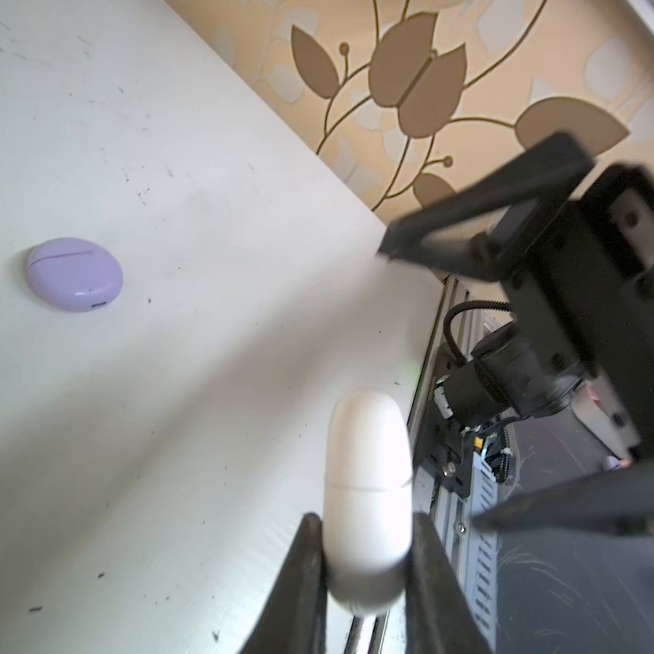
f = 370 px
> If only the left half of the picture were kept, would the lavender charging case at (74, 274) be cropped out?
no
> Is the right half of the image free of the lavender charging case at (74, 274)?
yes
